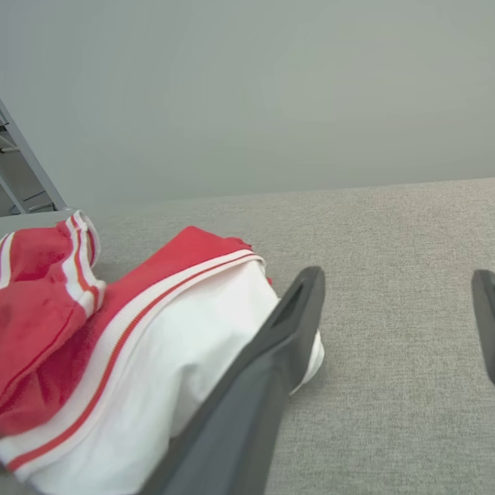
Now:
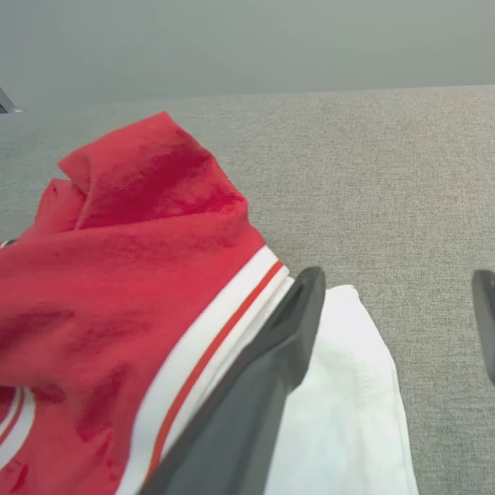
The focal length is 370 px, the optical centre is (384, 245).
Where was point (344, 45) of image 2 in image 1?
[369, 149]
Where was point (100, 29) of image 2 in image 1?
[155, 140]
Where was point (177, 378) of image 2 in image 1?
hidden
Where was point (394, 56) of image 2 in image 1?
[414, 156]
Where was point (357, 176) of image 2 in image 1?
[397, 257]
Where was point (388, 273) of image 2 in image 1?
[437, 345]
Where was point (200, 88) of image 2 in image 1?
[238, 188]
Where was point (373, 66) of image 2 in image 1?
[395, 165]
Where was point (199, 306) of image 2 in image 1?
hidden
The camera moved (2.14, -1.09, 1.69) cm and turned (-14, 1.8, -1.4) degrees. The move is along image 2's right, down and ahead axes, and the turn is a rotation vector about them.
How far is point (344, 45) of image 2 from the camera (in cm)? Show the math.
In image 1: (369, 149)
Lens distortion: small
With the camera's turn undone = (369, 149) rotated by (14, -1.8, 1.4) degrees = (359, 43)
Parallax in x = 359 - 344 = 15 px
Pixels from centre = 359 - 384 = -25 px
Depth = (focal length × move right - pixels from centre × move ahead) / parallax = (370 × 2.14 - (-25) × 1.69) / 15 = (791.8 - (-42.25)) / 15 = 834.05 / 15 = 55.6 cm
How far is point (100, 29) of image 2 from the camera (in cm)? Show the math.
In image 1: (155, 140)
Lens distortion: too large to triangulate
Estimated depth ≈ 54.7 cm
